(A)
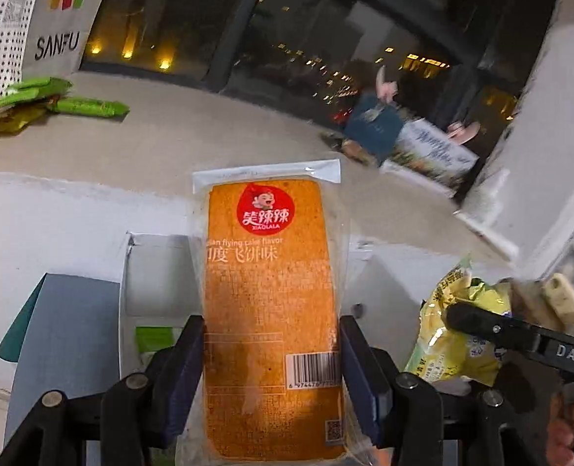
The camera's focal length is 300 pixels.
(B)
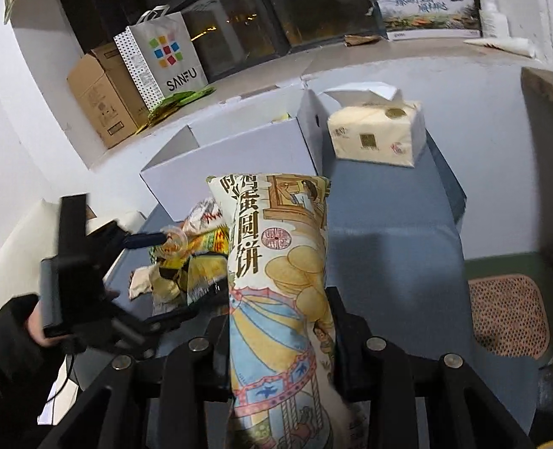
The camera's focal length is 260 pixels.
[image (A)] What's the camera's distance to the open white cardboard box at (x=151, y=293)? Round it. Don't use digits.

twenty-eight centimetres

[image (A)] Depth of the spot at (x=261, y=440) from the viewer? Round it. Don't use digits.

nine centimetres

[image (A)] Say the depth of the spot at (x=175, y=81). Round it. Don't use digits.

sixty-six centimetres

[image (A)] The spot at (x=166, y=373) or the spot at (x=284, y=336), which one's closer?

the spot at (x=166, y=373)

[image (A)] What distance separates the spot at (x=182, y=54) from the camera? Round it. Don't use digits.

sixty-five centimetres

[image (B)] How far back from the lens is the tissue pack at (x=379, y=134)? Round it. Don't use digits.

thirty-three centimetres

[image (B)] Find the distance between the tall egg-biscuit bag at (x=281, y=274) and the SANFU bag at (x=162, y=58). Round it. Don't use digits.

one hundred six centimetres

